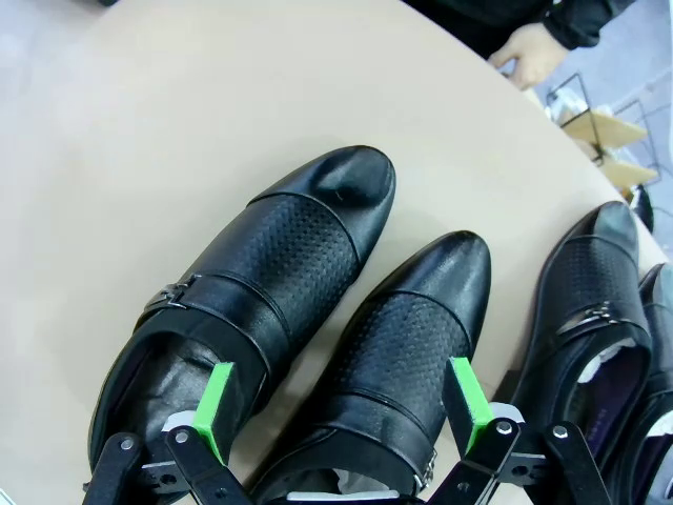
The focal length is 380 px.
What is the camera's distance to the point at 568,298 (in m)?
0.25

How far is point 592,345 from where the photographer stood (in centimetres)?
20.7

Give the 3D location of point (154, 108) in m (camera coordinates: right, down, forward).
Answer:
(-0.145, -0.120, 0.262)

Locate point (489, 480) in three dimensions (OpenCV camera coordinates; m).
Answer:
(0.037, 0.053, 0.077)

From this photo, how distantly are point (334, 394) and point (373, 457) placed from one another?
0.139 ft

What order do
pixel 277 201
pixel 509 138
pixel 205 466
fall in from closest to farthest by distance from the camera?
pixel 205 466 < pixel 277 201 < pixel 509 138

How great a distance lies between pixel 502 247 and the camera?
29.1 centimetres

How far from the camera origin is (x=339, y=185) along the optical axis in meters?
0.23

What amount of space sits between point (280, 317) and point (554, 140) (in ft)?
1.02

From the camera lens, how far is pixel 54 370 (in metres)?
0.22

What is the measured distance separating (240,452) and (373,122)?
10.46 inches

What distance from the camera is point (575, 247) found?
0.28 metres

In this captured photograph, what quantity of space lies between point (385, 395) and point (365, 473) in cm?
4.4

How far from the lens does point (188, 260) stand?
25.1 centimetres

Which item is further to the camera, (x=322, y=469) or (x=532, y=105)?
(x=532, y=105)

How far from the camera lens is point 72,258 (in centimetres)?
23.6

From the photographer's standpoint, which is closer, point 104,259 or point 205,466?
point 205,466

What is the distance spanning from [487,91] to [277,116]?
0.642 ft

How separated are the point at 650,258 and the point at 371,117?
0.34 meters

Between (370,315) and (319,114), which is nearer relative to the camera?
(370,315)

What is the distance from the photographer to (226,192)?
0.26 metres

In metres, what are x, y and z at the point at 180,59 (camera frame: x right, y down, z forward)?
(-0.132, -0.169, 0.272)

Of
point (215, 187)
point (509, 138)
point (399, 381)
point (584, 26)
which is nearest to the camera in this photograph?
point (399, 381)
